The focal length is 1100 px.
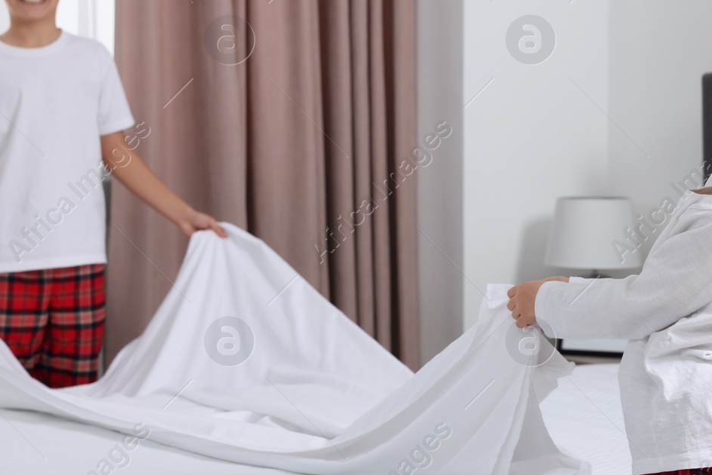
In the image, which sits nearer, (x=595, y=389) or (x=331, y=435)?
(x=331, y=435)

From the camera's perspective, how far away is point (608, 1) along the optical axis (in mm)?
3583

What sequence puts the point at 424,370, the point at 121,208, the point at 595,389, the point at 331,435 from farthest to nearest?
1. the point at 121,208
2. the point at 595,389
3. the point at 331,435
4. the point at 424,370

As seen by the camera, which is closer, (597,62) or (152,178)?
(152,178)

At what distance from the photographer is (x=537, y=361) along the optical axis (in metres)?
1.51

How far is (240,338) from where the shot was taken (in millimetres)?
2507

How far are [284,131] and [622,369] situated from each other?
1983 mm

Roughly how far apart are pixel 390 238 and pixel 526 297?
205cm

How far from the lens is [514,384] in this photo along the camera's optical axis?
1.52 metres

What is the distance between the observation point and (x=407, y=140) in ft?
11.4

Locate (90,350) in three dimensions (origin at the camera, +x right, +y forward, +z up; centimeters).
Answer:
(-65, 272, -28)

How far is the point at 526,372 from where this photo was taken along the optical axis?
151cm

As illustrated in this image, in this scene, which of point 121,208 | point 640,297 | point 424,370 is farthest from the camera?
point 121,208

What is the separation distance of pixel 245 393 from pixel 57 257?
2.05 feet

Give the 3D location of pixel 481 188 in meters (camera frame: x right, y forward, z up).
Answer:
(0.39, 3.36, 0.15)

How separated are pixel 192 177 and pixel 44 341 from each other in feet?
2.37

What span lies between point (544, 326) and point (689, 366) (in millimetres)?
223

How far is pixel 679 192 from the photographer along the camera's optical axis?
3323 millimetres

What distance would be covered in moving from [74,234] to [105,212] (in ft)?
0.95

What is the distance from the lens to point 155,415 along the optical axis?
81.1 inches

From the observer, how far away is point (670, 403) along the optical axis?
4.37 feet

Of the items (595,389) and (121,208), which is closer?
(595,389)

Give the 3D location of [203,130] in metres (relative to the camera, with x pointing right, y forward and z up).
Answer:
(-0.45, 3.21, 0.31)
